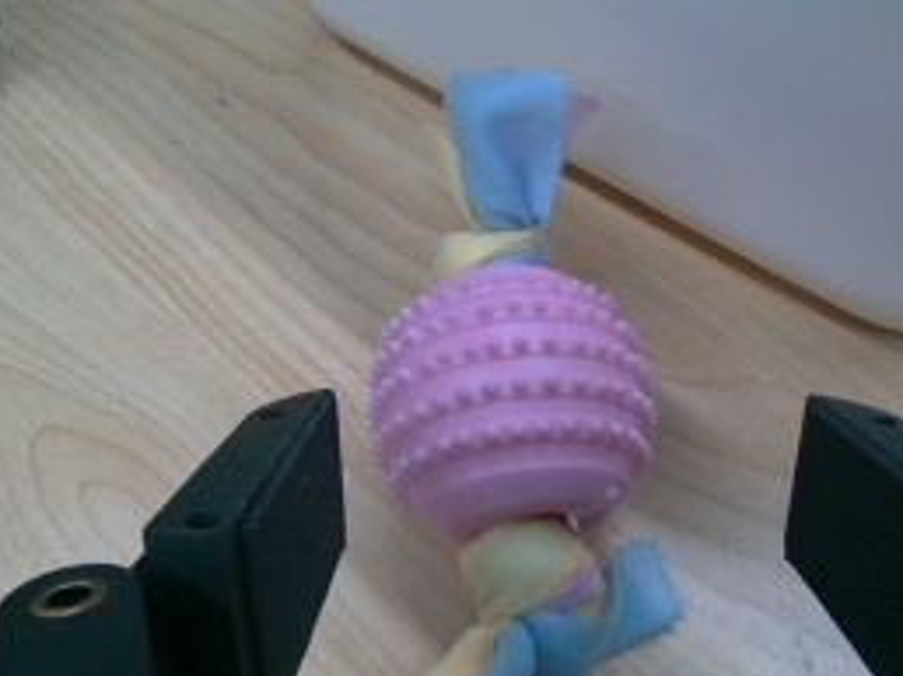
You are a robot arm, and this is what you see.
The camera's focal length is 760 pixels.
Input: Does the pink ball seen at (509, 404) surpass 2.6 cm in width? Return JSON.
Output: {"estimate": true}
